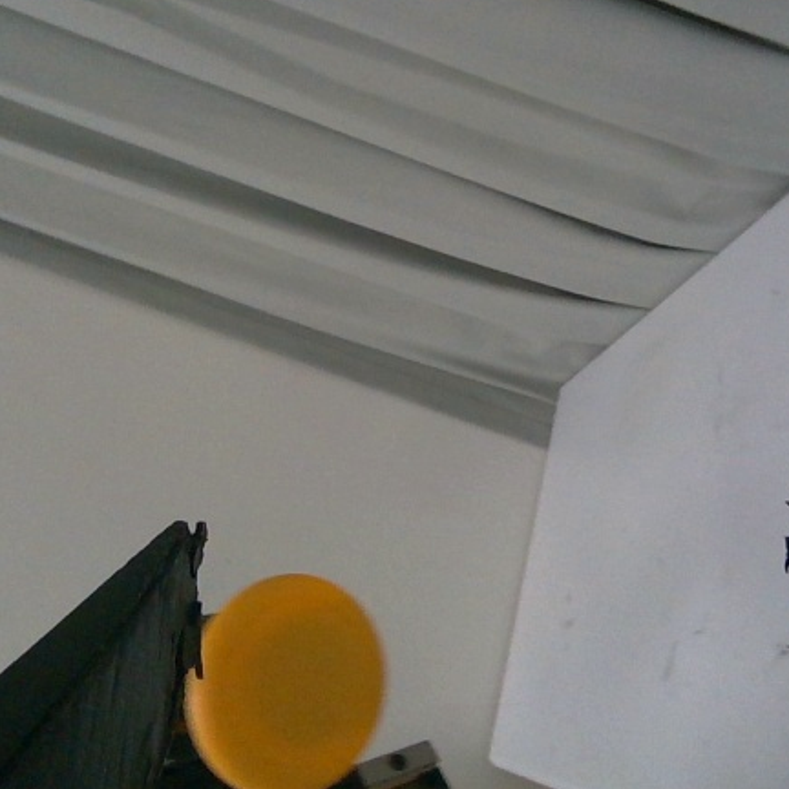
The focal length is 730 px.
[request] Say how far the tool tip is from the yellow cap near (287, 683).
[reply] 50 millimeters
